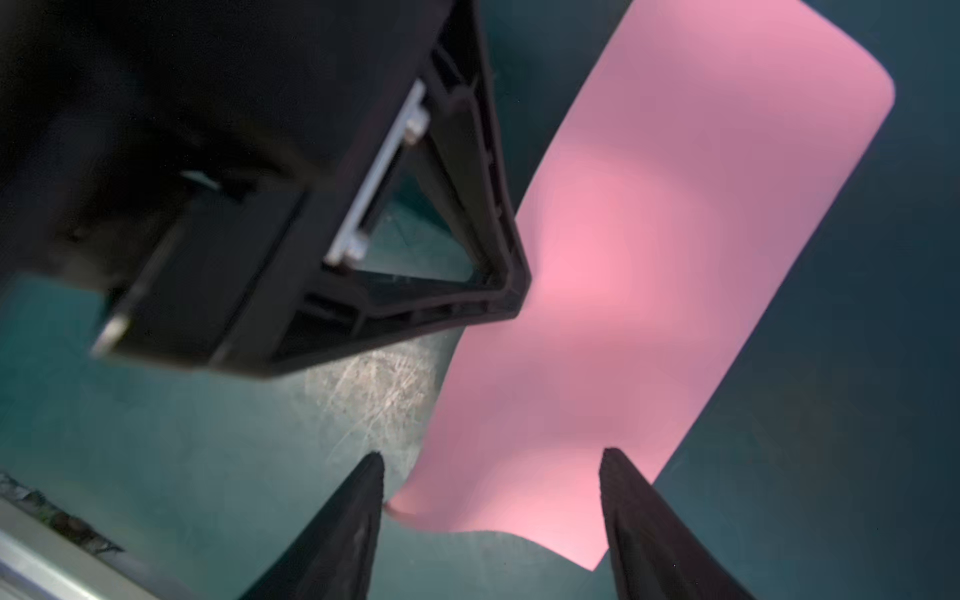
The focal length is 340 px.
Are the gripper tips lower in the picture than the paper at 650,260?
yes

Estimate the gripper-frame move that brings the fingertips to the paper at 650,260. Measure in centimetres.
6.6 cm to the right, 3.5 cm up, 5.6 cm forward

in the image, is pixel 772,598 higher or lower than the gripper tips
lower

